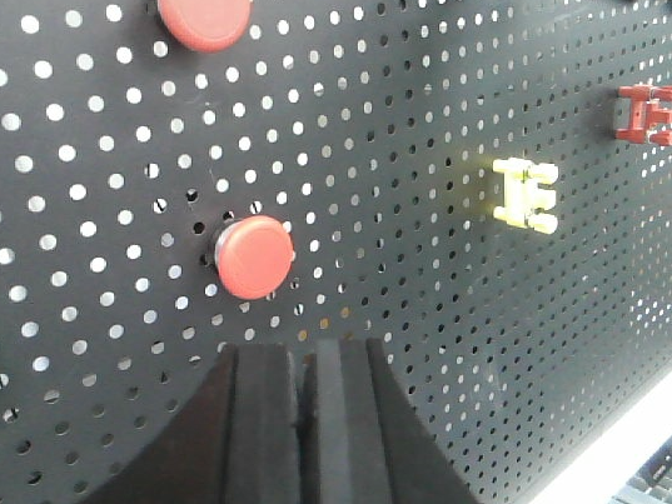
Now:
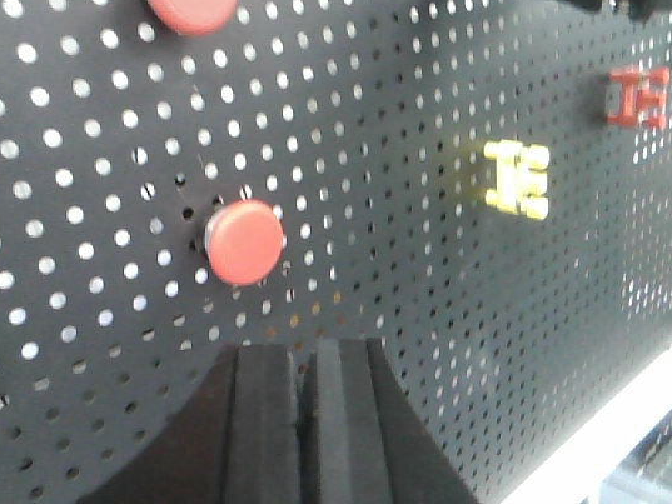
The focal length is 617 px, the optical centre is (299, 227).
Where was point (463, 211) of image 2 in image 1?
[471, 227]
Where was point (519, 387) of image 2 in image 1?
[527, 403]
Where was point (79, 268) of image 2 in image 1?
[91, 281]
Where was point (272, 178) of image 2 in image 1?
[282, 192]
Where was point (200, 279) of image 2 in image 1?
[210, 293]
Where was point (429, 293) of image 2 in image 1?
[438, 308]
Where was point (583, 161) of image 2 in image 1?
[592, 177]
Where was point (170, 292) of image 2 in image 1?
[180, 305]
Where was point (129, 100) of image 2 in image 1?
[143, 116]
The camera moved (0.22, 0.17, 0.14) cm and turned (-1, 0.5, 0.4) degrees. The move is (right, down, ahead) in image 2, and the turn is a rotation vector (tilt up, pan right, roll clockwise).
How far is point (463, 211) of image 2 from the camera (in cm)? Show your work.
In image 1: (471, 227)
Lens distortion: small
Corrected for the turn = (471, 227) rotated by (1, -0.5, -0.4) degrees = (465, 215)
Shift in y = 215 - 211 = 4 px, too small to triangulate
Depth ~ 41.3 cm
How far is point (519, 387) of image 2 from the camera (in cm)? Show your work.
In image 1: (527, 403)
Lens distortion: small
Corrected for the turn = (527, 403) rotated by (1, -0.5, -0.4) degrees = (521, 389)
Shift in x = 521 - 519 = 2 px, too small to triangulate
Depth ~ 50.6 cm
